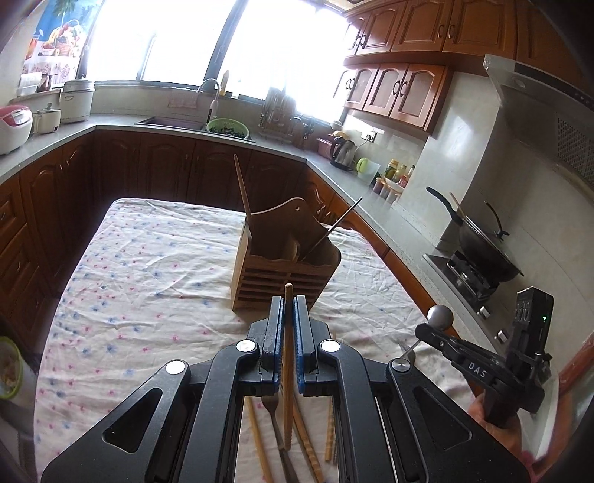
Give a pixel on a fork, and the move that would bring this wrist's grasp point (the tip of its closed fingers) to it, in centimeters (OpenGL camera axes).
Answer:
[275, 420], offset (-1.3, -18.7, -9.5)

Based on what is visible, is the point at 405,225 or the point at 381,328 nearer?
the point at 381,328

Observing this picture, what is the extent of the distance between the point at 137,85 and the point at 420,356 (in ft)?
7.507

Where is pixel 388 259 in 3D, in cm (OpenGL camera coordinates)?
(35.9, -5.3, -74.6)

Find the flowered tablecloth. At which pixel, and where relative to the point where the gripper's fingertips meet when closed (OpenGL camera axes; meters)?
(149, 282), offset (-0.230, -0.031, -0.203)

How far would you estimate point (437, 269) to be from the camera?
25.09 inches

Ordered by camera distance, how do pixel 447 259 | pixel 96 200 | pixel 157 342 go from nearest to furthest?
pixel 157 342, pixel 447 259, pixel 96 200

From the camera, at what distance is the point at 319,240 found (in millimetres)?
387

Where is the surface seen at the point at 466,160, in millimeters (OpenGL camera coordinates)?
(778, 358, -711)

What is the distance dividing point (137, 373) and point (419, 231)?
1126 mm

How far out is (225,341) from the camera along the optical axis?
30.4cm

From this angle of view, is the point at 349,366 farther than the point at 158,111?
No

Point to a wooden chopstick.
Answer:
[288, 372]

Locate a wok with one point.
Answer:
(483,242)

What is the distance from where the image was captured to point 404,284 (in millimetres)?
661

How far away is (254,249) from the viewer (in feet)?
1.157

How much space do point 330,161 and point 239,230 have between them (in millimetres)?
1284

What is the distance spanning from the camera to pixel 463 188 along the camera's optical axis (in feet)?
2.413

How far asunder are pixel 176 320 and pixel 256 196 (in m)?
1.281

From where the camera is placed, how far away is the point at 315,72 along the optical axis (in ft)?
5.545

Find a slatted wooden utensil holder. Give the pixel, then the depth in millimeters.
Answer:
[282, 268], 326 millimeters

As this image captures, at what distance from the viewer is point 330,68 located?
168.1 cm
